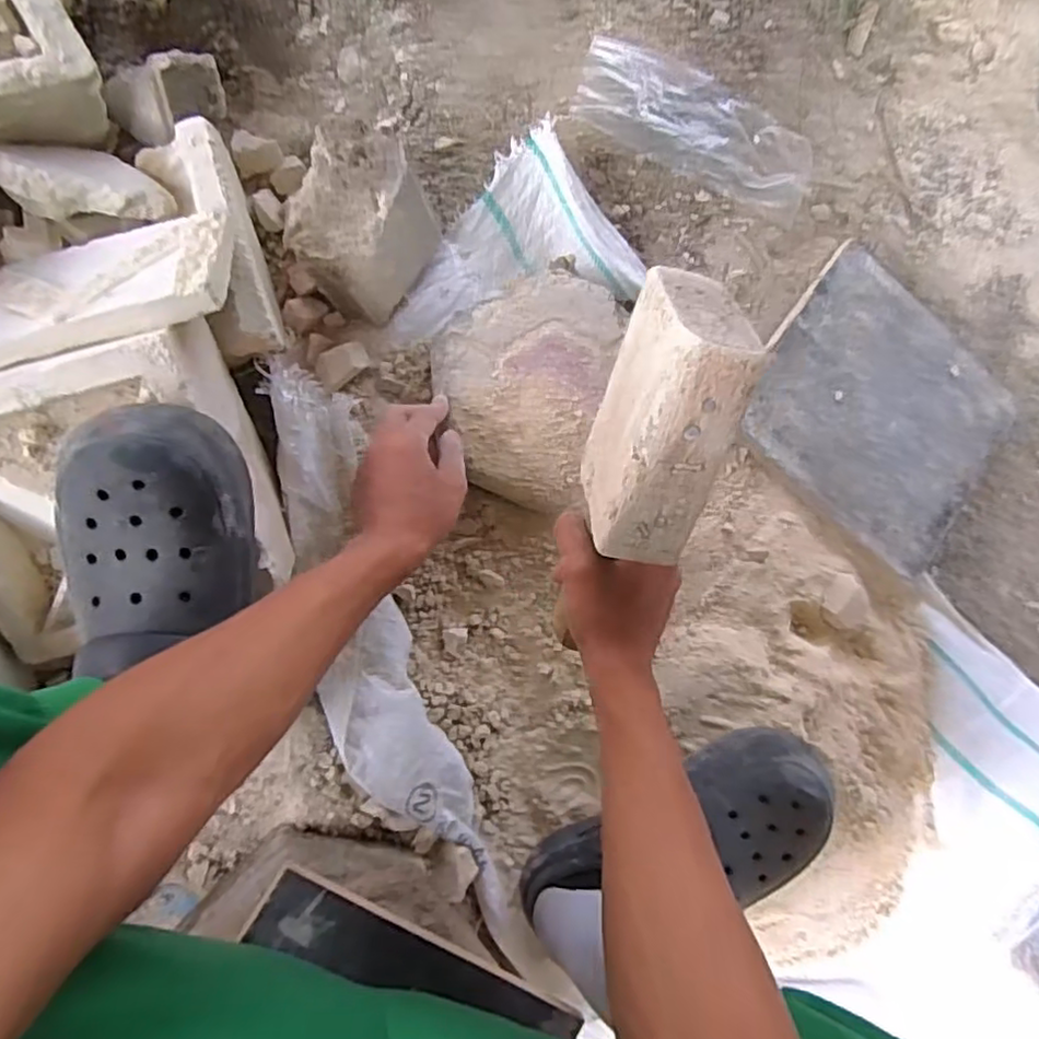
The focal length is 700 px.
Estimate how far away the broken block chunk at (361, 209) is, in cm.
56.2
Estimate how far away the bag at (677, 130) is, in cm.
66.8
